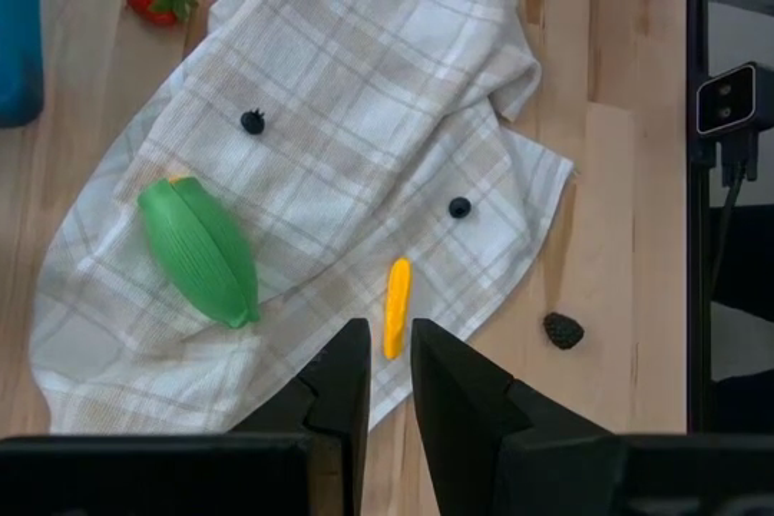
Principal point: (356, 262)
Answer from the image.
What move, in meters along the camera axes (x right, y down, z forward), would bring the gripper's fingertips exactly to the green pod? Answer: -0.091, -0.029, 0.131
